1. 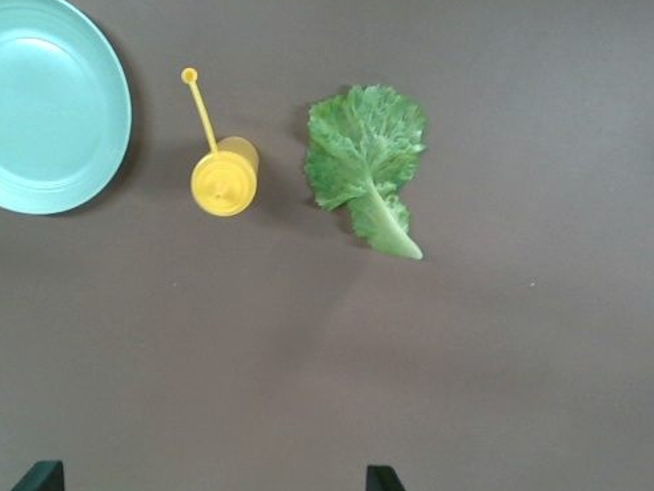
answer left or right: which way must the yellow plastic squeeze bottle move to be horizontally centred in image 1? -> right
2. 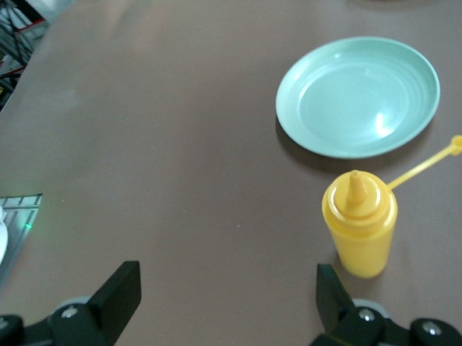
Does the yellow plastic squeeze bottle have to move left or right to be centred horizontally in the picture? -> left
